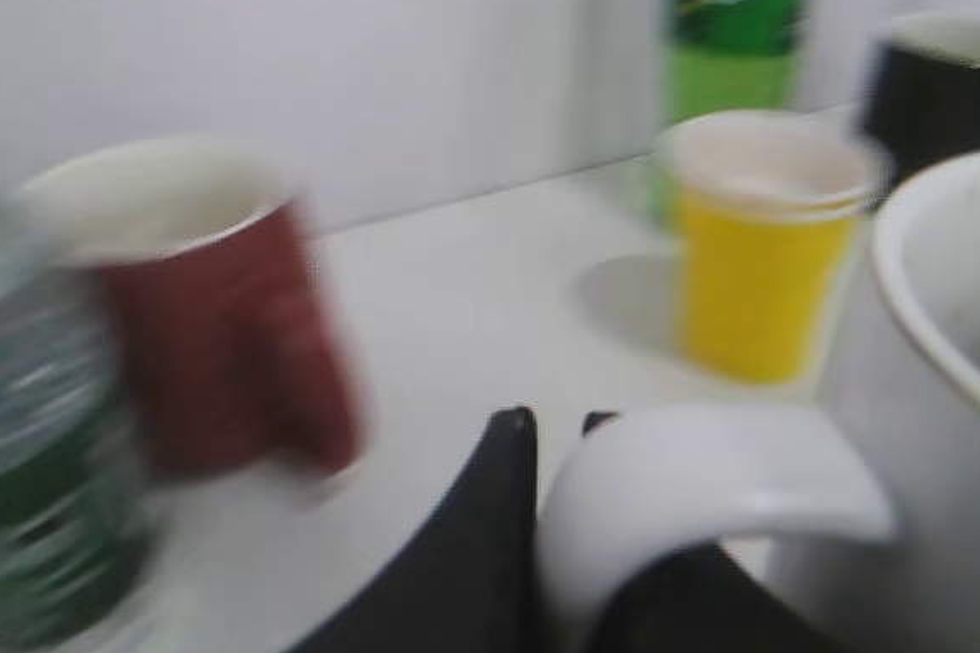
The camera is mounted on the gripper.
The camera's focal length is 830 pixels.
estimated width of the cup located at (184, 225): 2.3 in
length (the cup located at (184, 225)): 4.4 in
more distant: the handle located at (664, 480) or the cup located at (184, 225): The cup
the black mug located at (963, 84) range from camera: 15.2 in
